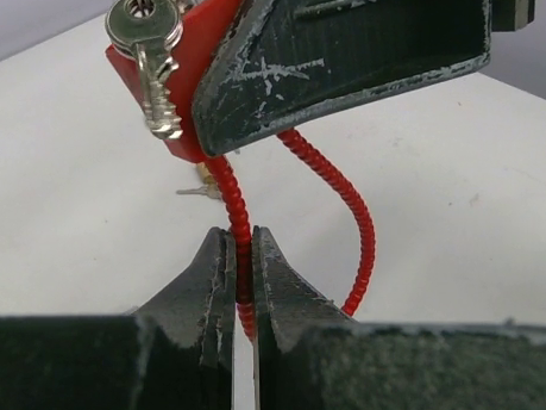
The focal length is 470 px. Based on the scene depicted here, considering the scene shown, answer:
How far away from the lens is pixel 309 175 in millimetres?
451

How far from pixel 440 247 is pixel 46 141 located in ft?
1.285

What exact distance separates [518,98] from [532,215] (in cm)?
18.1

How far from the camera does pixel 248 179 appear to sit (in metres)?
0.445

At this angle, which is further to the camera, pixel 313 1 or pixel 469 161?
pixel 469 161

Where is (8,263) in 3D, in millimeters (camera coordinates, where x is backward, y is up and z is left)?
(-371, -48, 217)

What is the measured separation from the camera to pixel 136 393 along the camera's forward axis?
37 millimetres

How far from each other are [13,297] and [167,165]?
0.582 ft

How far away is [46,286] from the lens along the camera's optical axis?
1.180 ft

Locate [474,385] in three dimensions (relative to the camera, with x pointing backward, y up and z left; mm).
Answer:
(-33, -12, -14)

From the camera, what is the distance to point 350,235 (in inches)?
16.11

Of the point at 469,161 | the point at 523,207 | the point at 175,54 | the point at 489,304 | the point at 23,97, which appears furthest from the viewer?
the point at 23,97

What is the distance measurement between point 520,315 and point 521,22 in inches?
11.95

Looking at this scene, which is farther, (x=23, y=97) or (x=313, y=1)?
(x=23, y=97)

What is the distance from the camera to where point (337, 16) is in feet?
0.355

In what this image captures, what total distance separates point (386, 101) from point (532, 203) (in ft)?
0.600

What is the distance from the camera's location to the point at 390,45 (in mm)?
120

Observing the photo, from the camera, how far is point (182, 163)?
45.3 centimetres

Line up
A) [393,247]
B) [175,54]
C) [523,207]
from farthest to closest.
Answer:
[523,207]
[393,247]
[175,54]

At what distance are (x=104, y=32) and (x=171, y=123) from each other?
1.890 feet

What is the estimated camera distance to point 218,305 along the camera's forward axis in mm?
96

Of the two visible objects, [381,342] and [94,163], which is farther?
[94,163]

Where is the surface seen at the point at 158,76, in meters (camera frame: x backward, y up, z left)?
(-0.096, 0.027, 0.024)
